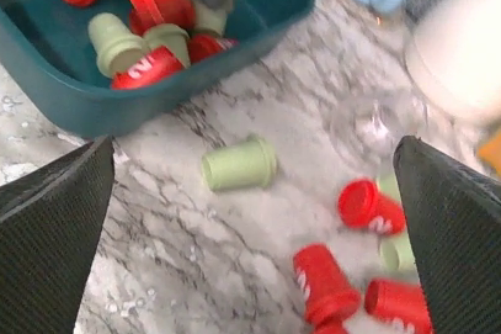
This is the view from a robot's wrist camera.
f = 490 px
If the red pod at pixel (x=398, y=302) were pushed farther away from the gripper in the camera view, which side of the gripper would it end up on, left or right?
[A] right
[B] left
A
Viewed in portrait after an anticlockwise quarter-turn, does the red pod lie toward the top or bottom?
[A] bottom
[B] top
B
